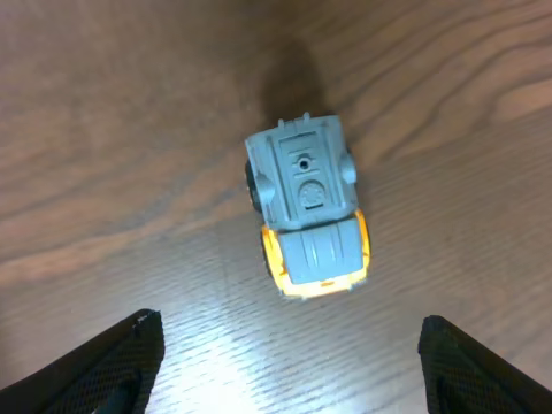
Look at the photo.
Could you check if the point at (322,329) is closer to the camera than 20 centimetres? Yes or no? no
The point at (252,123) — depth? 24.0 centimetres
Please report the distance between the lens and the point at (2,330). 25.1 centimetres
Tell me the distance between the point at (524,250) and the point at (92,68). 31.0 centimetres
